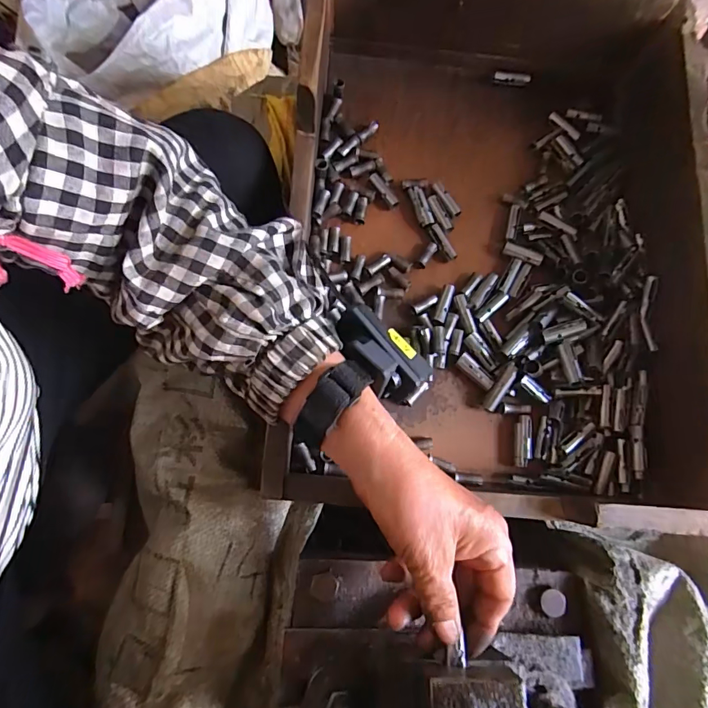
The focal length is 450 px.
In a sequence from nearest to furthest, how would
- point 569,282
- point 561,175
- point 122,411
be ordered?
point 569,282 → point 561,175 → point 122,411

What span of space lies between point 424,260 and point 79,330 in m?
0.39

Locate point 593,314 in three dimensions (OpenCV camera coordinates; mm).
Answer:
(207, -34, 393)

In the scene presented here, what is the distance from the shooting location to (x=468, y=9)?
1.371ft

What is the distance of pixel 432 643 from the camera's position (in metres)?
0.27

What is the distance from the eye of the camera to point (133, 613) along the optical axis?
34.1 cm

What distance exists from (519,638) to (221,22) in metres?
0.78

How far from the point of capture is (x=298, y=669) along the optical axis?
288mm

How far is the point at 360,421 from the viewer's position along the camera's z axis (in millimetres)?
260

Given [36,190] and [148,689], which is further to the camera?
[148,689]

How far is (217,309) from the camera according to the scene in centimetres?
27.2

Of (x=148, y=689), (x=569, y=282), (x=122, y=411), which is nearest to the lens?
(x=148, y=689)

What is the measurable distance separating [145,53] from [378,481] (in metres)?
0.62

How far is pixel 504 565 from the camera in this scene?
255 millimetres

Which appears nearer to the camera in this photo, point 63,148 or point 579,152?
point 63,148

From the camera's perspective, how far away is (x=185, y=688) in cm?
31.1

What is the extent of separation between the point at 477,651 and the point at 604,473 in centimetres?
18.8

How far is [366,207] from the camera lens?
1.385 feet

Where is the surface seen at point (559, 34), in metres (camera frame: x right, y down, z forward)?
(0.193, -0.299, 0.434)

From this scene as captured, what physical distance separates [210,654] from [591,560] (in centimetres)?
29.3

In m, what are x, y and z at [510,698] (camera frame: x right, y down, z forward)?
(0.082, 0.181, 0.231)

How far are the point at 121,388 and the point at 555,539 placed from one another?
1.648ft
